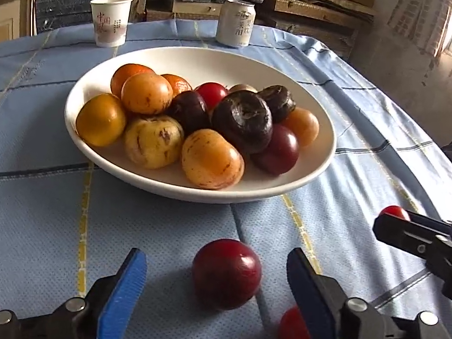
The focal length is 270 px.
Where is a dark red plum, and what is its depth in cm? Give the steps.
Pixel: (227, 274)
Endpoints: (193, 282), (261, 266)
Size in the image = sqrt((261 - 193)^2 + (282 - 266)^2) = 70 px
True size: about 3.6 cm
Distance = focal length * true size / size in the image = 270 * 3.6 / 70 = 13.9 cm
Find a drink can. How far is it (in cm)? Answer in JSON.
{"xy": [237, 22], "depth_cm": 40.1}
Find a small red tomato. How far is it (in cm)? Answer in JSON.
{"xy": [291, 331], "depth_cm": 12.0}
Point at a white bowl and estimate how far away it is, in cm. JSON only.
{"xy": [323, 144], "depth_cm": 22.3}
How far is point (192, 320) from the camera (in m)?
0.136
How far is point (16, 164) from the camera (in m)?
0.183
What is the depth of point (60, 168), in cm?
19.0
